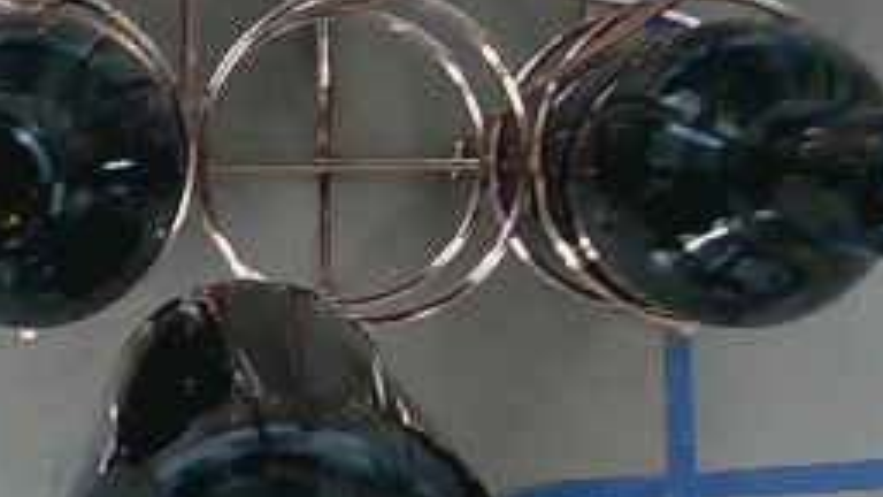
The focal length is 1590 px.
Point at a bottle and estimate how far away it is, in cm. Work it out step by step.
Pixel: (729, 167)
Endpoints: (781, 25), (781, 319)
Apparent span = 319 − 25 = 294 px
Real span ≈ 6.6 cm
Distance = focal length × real span / apparent span = 1590 × 6.6 / 294 = 35.7 cm
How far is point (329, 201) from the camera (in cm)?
51.7
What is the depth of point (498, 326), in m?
0.52
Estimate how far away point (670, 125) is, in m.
0.36
